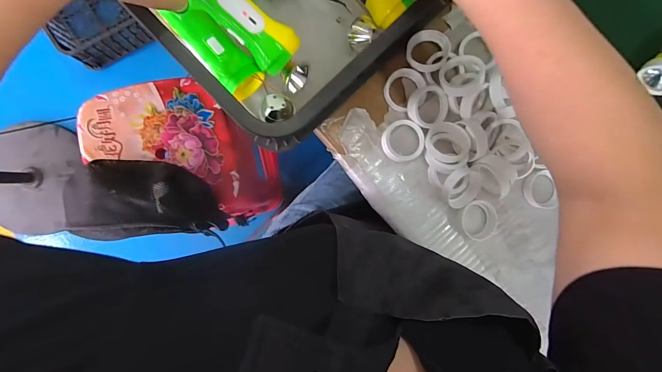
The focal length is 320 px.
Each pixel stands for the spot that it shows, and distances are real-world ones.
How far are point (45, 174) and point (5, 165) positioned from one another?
144 millimetres

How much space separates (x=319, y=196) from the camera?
1.893 feet

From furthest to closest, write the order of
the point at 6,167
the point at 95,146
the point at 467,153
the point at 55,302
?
the point at 6,167 → the point at 95,146 → the point at 467,153 → the point at 55,302

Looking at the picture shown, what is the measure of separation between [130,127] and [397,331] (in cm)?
60.5

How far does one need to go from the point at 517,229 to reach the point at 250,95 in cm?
39.8

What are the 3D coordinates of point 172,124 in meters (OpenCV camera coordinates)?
(-0.302, -0.117, 0.605)

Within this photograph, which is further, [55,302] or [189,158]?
[189,158]

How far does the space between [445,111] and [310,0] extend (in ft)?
0.726

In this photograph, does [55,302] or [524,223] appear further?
[524,223]

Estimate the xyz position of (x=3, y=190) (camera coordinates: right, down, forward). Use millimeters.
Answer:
(-963, 14, 934)

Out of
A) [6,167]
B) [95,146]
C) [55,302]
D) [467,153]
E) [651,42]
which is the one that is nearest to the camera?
[55,302]

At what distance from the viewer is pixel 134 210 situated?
51.6 centimetres

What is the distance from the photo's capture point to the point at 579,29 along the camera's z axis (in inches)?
8.54

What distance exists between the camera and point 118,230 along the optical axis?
507 millimetres

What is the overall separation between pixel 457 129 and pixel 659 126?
0.196 metres

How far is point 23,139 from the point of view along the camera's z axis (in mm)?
992

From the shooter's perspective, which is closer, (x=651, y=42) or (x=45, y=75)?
(x=651, y=42)

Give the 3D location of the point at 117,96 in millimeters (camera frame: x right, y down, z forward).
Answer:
(-393, -164, 585)

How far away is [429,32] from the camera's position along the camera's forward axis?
40.8cm

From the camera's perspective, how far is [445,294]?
0.776ft

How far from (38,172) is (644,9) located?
4.771 feet

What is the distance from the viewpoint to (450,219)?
423 millimetres

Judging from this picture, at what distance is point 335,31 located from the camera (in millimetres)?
402
